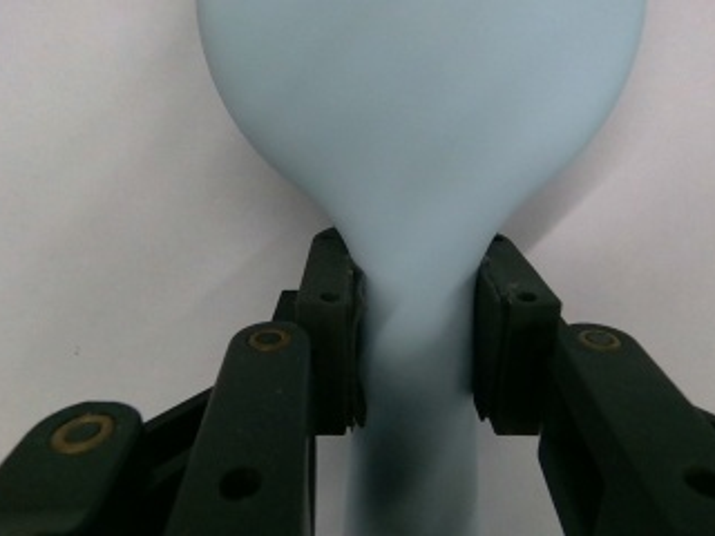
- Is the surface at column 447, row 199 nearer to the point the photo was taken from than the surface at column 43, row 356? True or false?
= true
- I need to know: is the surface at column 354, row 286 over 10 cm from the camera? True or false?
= false
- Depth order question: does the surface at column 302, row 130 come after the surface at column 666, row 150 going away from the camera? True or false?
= false
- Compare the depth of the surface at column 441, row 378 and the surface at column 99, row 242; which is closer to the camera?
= surface at column 441, row 378
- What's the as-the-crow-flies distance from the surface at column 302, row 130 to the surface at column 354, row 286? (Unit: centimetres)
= 2.5
